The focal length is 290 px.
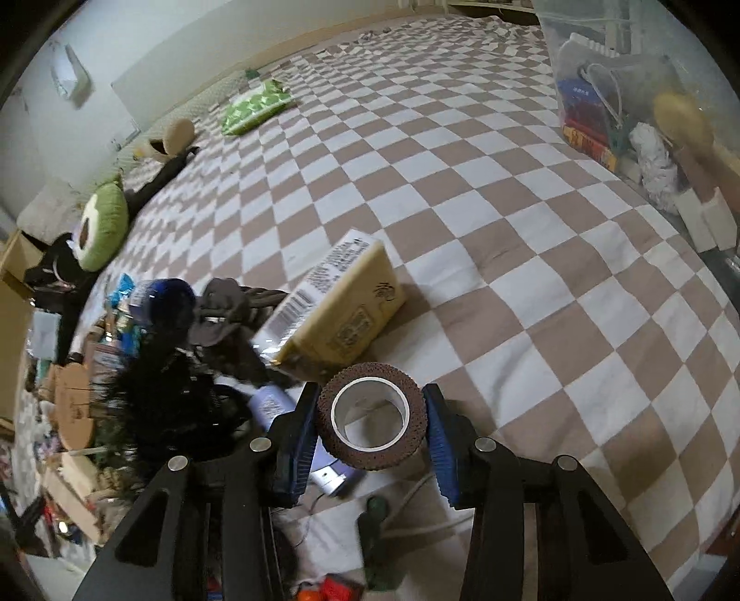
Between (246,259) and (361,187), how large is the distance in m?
0.118

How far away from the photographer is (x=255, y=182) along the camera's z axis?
0.295 meters

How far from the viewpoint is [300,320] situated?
0.117m

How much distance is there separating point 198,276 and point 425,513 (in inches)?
10.84

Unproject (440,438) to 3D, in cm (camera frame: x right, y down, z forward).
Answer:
(2.2, 3.9, 8.4)

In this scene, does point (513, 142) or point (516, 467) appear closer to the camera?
point (516, 467)

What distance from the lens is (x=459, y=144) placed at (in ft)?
0.733

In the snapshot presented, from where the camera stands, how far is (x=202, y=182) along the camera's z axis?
1.167ft

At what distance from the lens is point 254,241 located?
239mm

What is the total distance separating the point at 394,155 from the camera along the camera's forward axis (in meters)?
0.238

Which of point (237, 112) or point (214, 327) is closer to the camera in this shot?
point (214, 327)

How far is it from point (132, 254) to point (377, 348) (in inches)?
17.88

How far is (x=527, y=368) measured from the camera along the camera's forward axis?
127 mm

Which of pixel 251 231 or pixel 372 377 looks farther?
pixel 251 231

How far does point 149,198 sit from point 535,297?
663 mm

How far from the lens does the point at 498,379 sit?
0.129 meters

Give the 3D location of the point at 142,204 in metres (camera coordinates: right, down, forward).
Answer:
(-0.480, -0.238, 0.416)

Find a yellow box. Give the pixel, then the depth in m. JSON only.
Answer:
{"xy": [337, 304], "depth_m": 0.121}

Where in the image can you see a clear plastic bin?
(648, 115)
